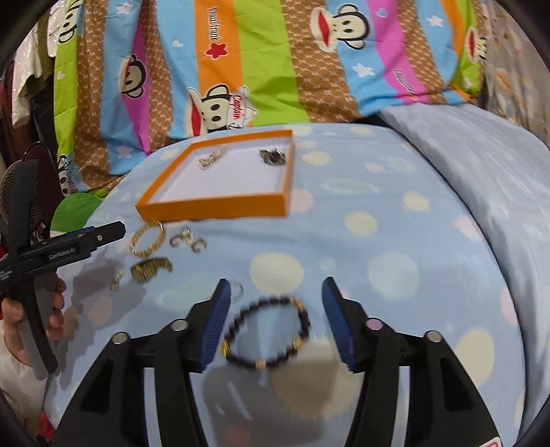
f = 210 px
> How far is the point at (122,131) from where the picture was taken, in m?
Roughly 0.522 metres
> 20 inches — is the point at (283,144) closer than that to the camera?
Yes
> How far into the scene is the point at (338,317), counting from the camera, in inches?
Roughly 3.4 inches
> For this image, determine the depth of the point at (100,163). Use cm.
Roughly 50.0 centimetres
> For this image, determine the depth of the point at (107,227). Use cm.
Roughly 16.3 centimetres
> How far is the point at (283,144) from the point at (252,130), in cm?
Roughly 13.0 centimetres
